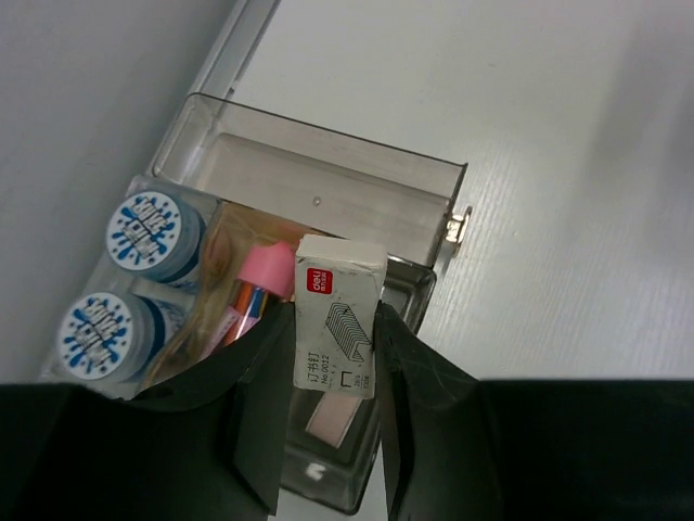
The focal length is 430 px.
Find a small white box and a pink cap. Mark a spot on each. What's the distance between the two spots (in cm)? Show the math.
Small white box: at (341, 274), depth ≈ 13.0 cm
Pink cap: at (268, 265), depth ≈ 31.4 cm
Offset in the image plane ≈ 5.8 cm
Depth offset = 31.4 - 13.0 = 18.4 cm
Straight-line distance = √(offset in the image plane² + depth offset²) = √(5.8² + 18.4²) = 19.3 cm
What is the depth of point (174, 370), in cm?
30.9
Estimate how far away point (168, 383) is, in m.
0.079
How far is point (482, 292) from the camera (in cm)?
33.6
